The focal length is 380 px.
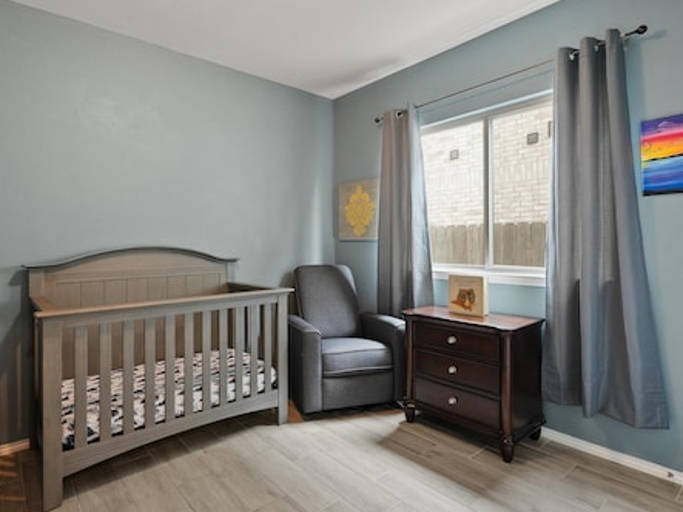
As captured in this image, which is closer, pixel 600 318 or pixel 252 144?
pixel 600 318

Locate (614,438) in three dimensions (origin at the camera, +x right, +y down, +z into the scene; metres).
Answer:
(1.37, 0.92, 2.15)

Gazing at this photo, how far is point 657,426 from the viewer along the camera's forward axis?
1.98 meters

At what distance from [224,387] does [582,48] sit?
2.60 meters

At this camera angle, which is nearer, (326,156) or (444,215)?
(444,215)

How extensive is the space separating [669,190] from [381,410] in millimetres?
1969

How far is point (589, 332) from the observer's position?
207cm

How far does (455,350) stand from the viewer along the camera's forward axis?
2272 mm

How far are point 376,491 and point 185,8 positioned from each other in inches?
106

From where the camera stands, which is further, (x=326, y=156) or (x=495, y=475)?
(x=326, y=156)

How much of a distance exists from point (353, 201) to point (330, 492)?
2264 millimetres

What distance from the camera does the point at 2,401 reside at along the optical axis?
1.90 metres

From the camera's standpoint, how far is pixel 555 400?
7.38 ft

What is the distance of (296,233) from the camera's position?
3322 millimetres

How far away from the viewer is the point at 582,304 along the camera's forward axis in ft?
6.89

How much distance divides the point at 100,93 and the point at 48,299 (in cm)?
128

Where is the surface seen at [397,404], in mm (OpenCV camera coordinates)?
(355, 1016, 2728)

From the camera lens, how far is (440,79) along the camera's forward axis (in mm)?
2791

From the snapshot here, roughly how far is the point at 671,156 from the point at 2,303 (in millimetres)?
3426

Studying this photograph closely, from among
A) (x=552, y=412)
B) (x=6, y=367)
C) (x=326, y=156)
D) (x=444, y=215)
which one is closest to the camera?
(x=6, y=367)

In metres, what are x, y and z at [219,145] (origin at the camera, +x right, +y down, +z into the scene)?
(-0.94, -0.84, 2.79)

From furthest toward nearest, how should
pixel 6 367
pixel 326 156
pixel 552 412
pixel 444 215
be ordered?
1. pixel 326 156
2. pixel 444 215
3. pixel 552 412
4. pixel 6 367

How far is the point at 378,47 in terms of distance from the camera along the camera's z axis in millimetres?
2678
